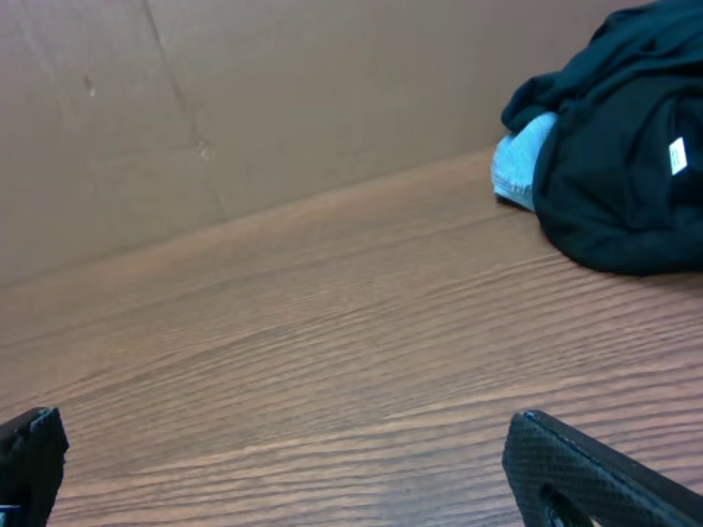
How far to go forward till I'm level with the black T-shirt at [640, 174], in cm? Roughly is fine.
Estimated 26 centimeters.
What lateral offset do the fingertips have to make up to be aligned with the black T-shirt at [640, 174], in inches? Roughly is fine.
It's 10 inches to the right.
